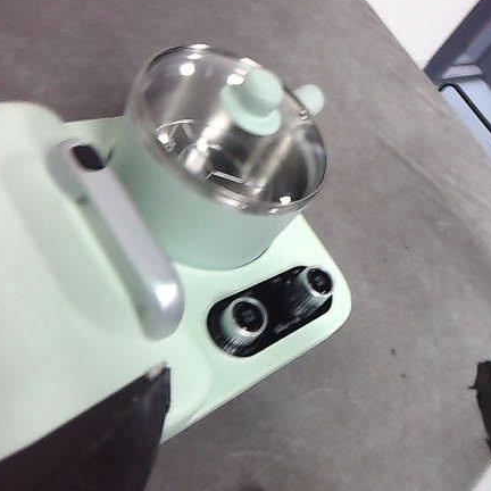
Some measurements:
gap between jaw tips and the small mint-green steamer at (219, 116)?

Distance is 30.5 centimeters.

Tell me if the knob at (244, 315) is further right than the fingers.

No.

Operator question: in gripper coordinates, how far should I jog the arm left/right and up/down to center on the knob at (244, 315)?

You'd move 6.1 centimeters left and 10.8 centimeters down.

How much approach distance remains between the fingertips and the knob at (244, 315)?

The knob at (244, 315) is 24.6 centimeters ahead.

